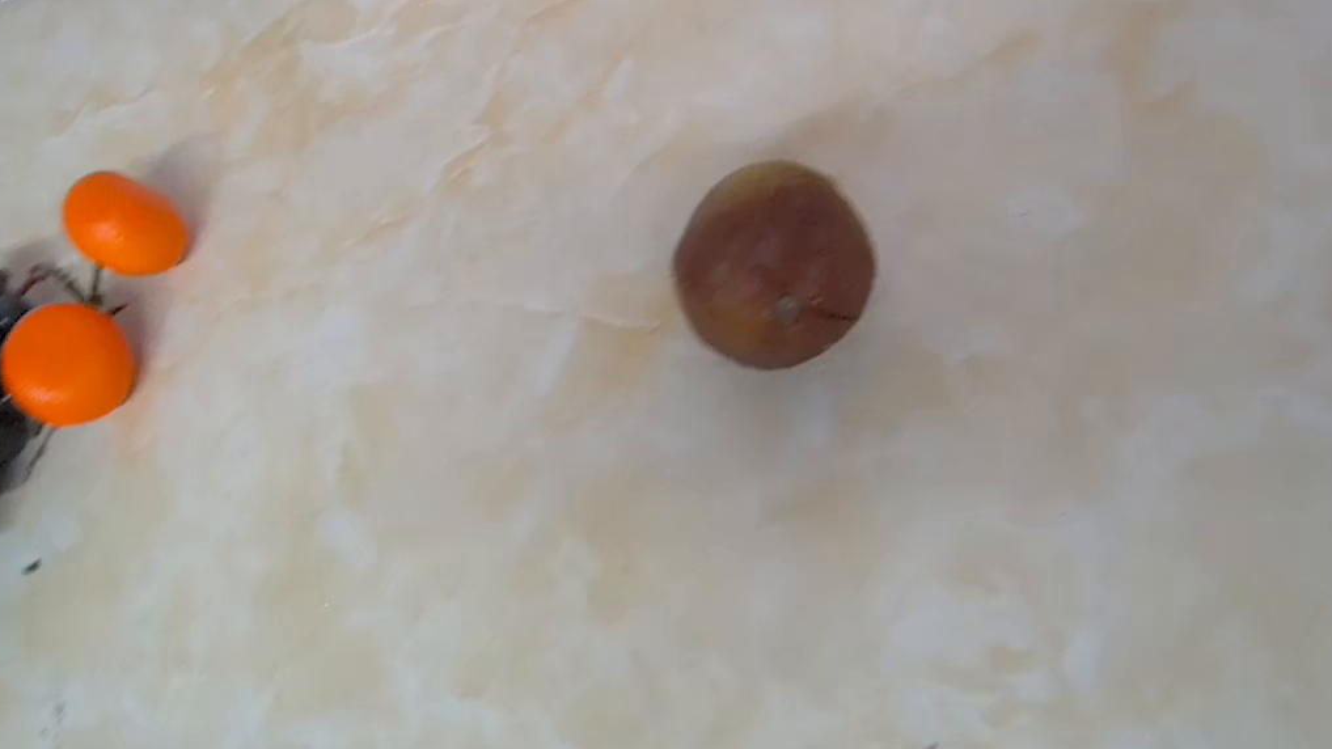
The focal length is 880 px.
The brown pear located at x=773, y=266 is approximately 4.9 centimeters in width.
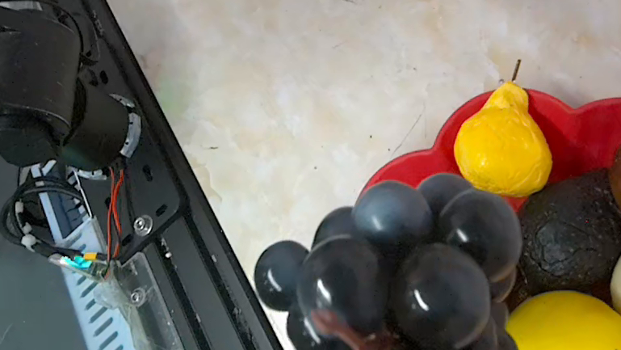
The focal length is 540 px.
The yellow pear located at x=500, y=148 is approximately 5.0 centimeters in width.
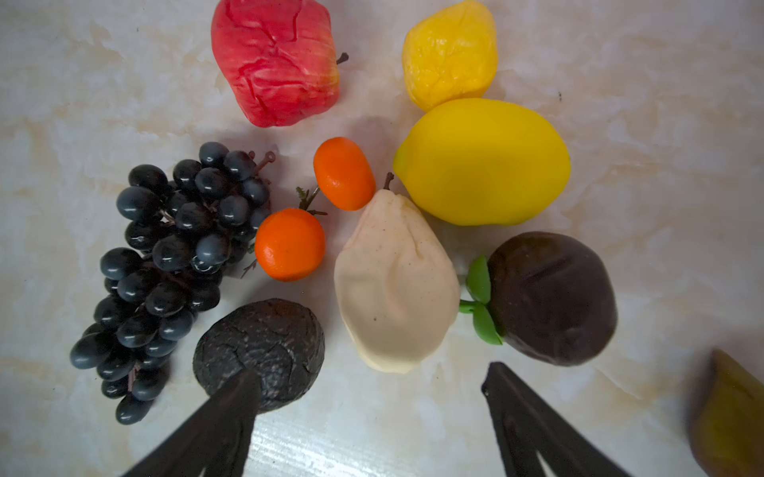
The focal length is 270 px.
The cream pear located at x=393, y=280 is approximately 5.8 centimeters in width.
